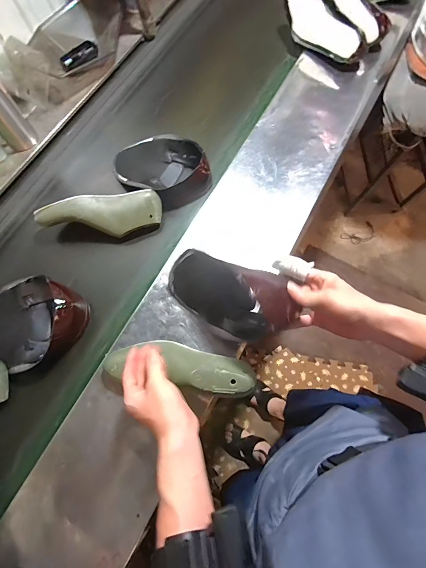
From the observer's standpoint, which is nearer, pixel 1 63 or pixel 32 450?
pixel 32 450

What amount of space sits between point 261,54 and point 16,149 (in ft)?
3.474

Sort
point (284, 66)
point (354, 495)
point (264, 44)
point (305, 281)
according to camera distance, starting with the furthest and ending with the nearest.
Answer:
point (264, 44)
point (284, 66)
point (305, 281)
point (354, 495)

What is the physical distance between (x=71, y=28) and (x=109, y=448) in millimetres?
1161

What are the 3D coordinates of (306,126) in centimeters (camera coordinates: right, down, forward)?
(24.8, -41.7, 78.2)

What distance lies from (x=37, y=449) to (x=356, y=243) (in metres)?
1.561

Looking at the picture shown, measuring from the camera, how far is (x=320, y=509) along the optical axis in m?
0.294

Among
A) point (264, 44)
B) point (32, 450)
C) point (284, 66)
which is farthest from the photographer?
point (264, 44)

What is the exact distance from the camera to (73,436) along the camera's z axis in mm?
538

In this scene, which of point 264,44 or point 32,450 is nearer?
point 32,450

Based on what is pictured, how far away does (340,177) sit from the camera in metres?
1.571

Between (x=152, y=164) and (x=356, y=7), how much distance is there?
2.210ft

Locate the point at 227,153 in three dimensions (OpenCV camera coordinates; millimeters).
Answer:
(40, -361, 816)

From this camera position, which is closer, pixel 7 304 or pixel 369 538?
pixel 369 538

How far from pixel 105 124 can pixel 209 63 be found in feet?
1.687

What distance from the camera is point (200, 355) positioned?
1.726 feet

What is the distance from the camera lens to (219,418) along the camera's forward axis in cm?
140.5

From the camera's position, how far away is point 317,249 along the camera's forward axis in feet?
4.979

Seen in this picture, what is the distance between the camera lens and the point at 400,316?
39.9cm

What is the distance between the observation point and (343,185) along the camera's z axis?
5.195ft

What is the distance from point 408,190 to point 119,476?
5.524 feet

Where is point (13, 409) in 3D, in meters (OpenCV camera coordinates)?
(-0.412, 0.260, 0.609)

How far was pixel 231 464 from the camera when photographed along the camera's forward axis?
1275 mm
